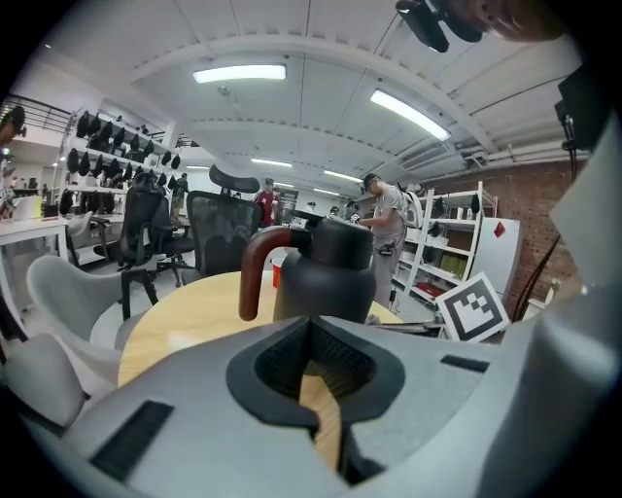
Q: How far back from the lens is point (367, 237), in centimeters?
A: 15.4
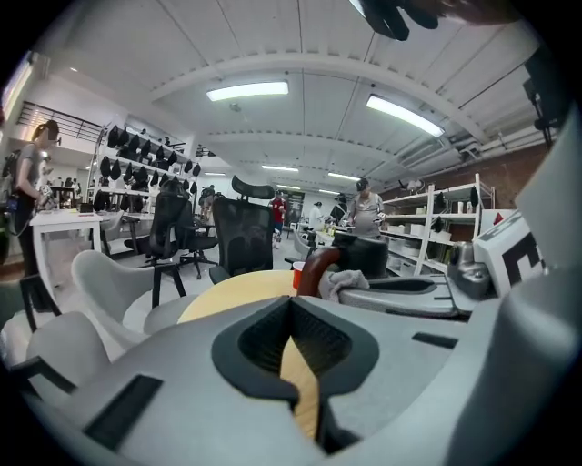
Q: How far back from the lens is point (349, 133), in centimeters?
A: 243.6
